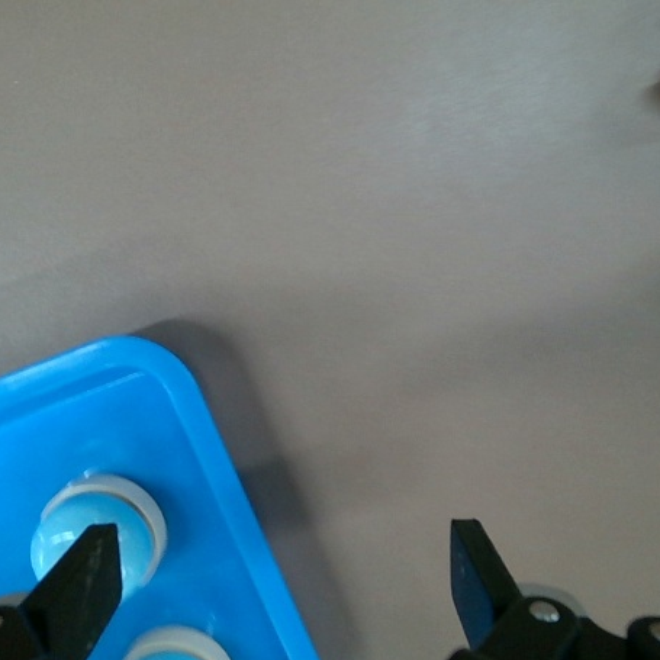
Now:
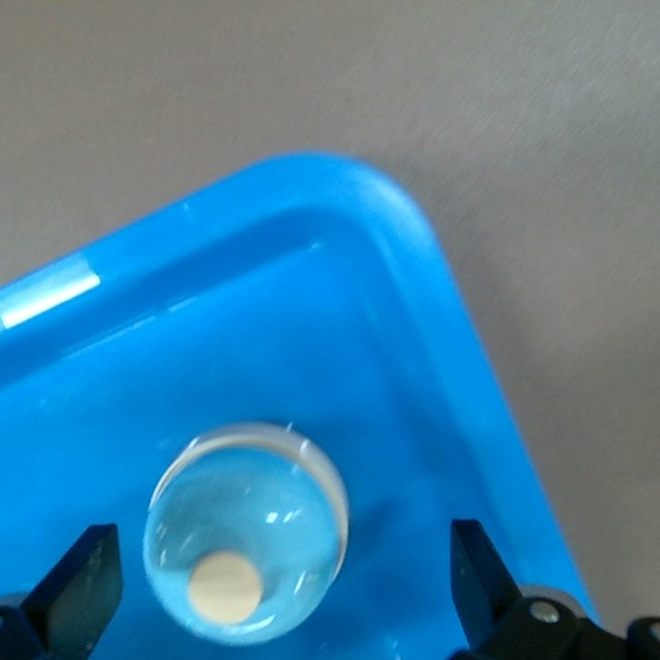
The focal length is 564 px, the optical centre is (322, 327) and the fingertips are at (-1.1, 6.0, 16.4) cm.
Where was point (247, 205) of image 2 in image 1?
[88, 366]
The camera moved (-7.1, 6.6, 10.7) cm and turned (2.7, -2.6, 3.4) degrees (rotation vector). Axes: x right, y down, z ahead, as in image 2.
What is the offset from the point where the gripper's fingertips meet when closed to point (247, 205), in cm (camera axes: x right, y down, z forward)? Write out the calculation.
Same point in image 1: (88, 366)
Lens distortion: small
Without the rotation = (88, 366) rotated by (-2.7, 2.6, -3.4) degrees = (120, 405)
Disparity in y = 405 − 205 = 200 px
Pixels from centre = 405 − 327 = 78 px
Depth = (focal length × move down − pixels from centre × move ahead) / disparity = (564 × 6.6 − 78 × 10.7) / 200 = (3722.4 − 834.6) / 200 = 2887.8 / 200 = 14.4 cm
Right of the camera = (x − centre x) × depth / focal length = (247 − 322) × 14.4 / 564 = -1.9 cm
Down from the camera = (y − centre y) × depth / focal length = (205 − 327) × 14.4 / 564 = -3.1 cm
From the fingertips = (right, down, depth) − fingertips = (-1.9, -3.1, 14.4) − (-1.1, 6.0, 16.4) = (-0.8, -9.1, -2.0) cm
Between the fingers? no
